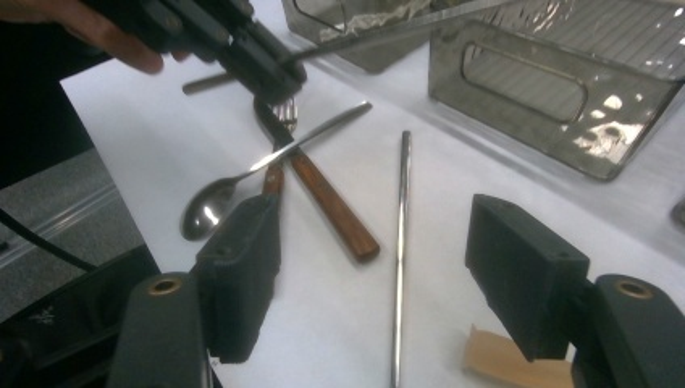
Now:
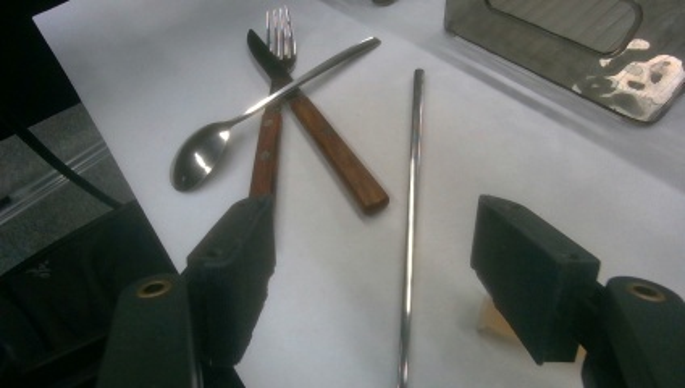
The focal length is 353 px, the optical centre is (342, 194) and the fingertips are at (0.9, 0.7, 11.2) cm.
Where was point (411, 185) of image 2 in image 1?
[400, 234]
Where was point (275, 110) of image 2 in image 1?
[277, 167]
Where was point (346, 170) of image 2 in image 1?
[341, 222]
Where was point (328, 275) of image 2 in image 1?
[324, 319]
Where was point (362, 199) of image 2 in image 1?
[356, 248]
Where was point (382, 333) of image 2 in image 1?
[373, 373]
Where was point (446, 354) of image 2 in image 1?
out of view
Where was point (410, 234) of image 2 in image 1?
[399, 281]
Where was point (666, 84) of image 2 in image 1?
[619, 147]
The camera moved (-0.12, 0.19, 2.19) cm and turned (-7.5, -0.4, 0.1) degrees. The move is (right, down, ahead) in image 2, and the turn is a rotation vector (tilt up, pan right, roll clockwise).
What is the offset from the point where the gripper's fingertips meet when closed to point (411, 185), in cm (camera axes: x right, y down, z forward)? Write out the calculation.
Same point in image 1: (400, 234)
Lens distortion: small, but the shift is too small to rely on once the turn is undone
Depth by eye ≈ 19.8 cm
Right of the camera = (x − centre x) × depth ÷ focal length = (411 − 342) × 19.8 ÷ 353 = 3.9 cm
Down from the camera = (y − centre y) × depth ÷ focal length = (185 − 194) × 19.8 ÷ 353 = -0.5 cm
From the fingertips = (right, down, depth) − fingertips = (3.9, -0.5, 19.8) − (0.9, 0.7, 11.2) = (3.0, -1.2, 8.6) cm
Between the fingers? no
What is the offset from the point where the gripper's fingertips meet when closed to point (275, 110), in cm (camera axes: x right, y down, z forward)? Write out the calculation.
Same point in image 1: (277, 167)
Lens distortion: small
Without the rotation = (277, 167) rotated by (7.5, 0.4, -0.1) degrees = (278, 120)
Disparity in y = 120 − 110 = 10 px
Pixels from centre = 120 − 194 = -74 px
Depth = (focal length × move down − pixels from centre × move ahead) ÷ disparity = (353 × 0.19 − (-74) × 2.19) ÷ 10 = (67.07 − (-162.06)) ÷ 10 = 229.13 ÷ 10 = 22.9 cm
Right of the camera = (x − centre x) × depth ÷ focal length = (275 − 342) × 22.9 ÷ 353 = -4.3 cm
Down from the camera = (y − centre y) × depth ÷ focal length = (110 − 194) × 22.9 ÷ 353 = -5.4 cm
From the fingertips = (right, down, depth) − fingertips = (-4.3, -5.4, 22.9) − (0.9, 0.7, 11.2) = (-5.2, -6.1, 11.7) cm
Between the fingers? no
